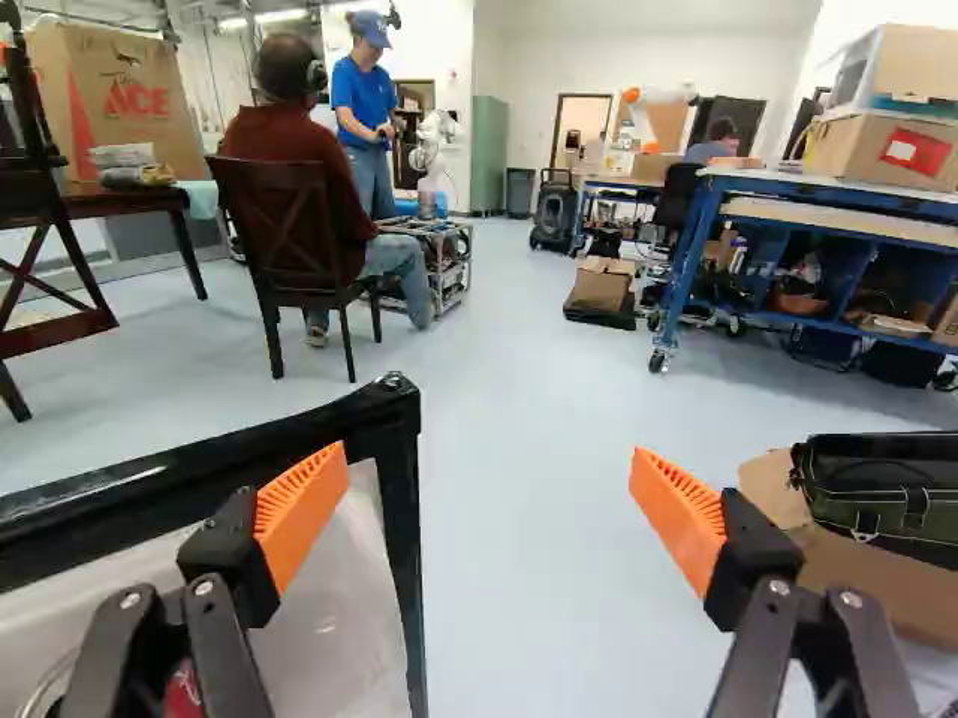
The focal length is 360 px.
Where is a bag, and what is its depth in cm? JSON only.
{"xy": [883, 488], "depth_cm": 79.0}
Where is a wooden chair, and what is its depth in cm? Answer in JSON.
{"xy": [292, 247], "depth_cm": 136.2}
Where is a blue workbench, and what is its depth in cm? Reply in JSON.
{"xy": [698, 247], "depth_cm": 176.8}
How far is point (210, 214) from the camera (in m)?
1.653
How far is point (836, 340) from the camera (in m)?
2.176
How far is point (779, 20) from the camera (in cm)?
447.4
